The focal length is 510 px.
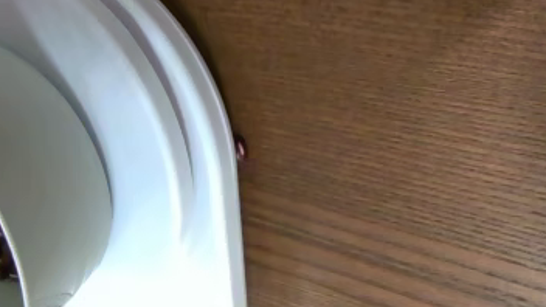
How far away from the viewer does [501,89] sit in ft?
0.47

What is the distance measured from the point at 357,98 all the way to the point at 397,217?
0.04 meters

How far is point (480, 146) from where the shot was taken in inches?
6.06

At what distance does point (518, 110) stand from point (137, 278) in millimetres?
152

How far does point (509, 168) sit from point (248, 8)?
10.2 cm

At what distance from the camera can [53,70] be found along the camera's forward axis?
0.577 feet

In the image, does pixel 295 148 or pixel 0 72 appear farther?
pixel 295 148

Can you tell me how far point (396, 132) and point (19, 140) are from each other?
0.11 metres

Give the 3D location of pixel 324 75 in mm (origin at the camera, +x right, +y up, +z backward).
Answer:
(18, 27, -173)

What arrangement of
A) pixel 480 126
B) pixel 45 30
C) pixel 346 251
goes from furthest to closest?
1. pixel 346 251
2. pixel 45 30
3. pixel 480 126

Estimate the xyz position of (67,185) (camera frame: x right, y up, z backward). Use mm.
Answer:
(-63, -10, -163)

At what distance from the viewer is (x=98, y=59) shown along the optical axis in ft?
0.55

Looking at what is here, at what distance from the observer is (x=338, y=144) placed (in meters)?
0.18

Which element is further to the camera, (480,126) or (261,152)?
(261,152)

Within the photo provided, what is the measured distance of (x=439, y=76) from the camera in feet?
0.50

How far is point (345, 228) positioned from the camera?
190mm

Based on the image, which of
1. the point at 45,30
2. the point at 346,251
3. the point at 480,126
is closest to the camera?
the point at 480,126

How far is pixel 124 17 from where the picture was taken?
0.17 meters

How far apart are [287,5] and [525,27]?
0.247 feet

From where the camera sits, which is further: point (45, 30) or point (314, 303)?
point (314, 303)

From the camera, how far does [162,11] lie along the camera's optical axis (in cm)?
17.9

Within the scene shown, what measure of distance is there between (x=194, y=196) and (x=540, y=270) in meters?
0.12

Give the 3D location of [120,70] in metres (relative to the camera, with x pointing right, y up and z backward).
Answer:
(-0.047, 0.026, -0.166)
